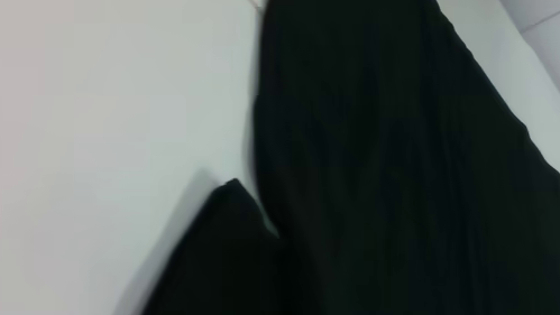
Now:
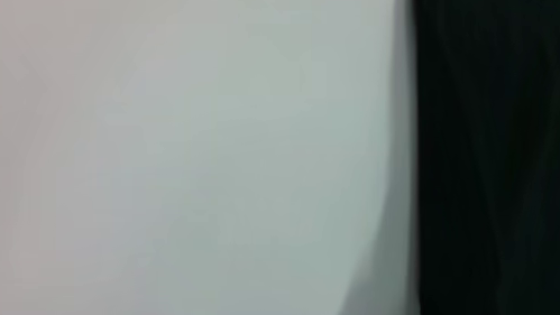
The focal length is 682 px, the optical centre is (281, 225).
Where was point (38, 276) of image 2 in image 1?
[18, 244]
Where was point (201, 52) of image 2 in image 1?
[113, 73]
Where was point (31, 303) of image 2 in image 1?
[16, 264]
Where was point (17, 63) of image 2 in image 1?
out of view
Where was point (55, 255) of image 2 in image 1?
[27, 228]
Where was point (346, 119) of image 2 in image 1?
[228, 124]
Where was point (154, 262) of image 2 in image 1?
[98, 235]
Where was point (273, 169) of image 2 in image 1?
[177, 164]
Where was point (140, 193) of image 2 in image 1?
[82, 182]
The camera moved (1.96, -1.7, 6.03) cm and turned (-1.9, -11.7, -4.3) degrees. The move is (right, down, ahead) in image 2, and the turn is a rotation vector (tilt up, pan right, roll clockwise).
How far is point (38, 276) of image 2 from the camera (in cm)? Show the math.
In image 1: (18, 244)
Lens distortion: small
Corrected for the turn = (18, 244) rotated by (1.9, 11.7, 4.3) degrees = (168, 207)
Parallax in x = 168 − 38 = 130 px
Pixels from centre = 168 − 281 = -113 px
Depth = (focal length × move right − pixels from centre × move ahead) / parallax = (682 × 1.96 − (-113) × 6.03) / 130 = (1336.72 − (-681.39)) / 130 = 2018.11 / 130 = 15.5 cm
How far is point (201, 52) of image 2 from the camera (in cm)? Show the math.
In image 1: (113, 73)
Lens distortion: small
Corrected for the turn = (113, 73) rotated by (1.9, 11.7, 4.3) degrees = (267, 47)
Parallax in x = 267 − 201 = 66 px
Pixels from centre = 267 − 281 = -14 px
Depth = (focal length × move right − pixels from centre × move ahead) / parallax = (682 × 1.96 − (-14) × 6.03) / 66 = (1336.72 − (-84.42)) / 66 = 1421.14 / 66 = 21.5 cm
